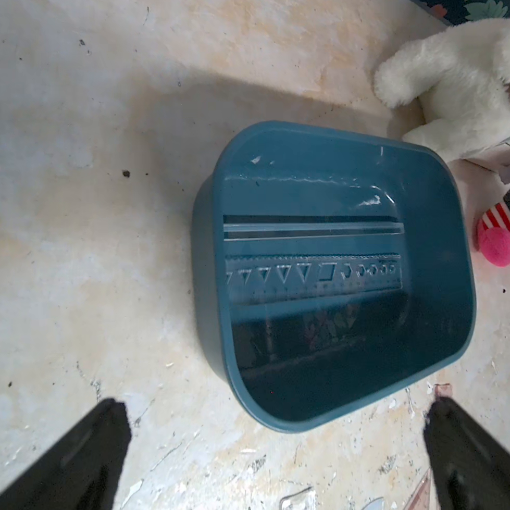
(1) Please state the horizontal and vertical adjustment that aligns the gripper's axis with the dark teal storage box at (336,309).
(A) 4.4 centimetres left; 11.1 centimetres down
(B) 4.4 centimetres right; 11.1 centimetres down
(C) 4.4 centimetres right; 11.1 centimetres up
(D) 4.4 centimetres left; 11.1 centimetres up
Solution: B
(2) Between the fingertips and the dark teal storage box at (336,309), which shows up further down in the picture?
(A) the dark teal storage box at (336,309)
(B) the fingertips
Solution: B
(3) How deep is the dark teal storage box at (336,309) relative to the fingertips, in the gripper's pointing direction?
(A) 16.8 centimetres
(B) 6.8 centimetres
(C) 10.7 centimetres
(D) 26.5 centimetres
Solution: A
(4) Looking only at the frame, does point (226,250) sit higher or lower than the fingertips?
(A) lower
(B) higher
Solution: B
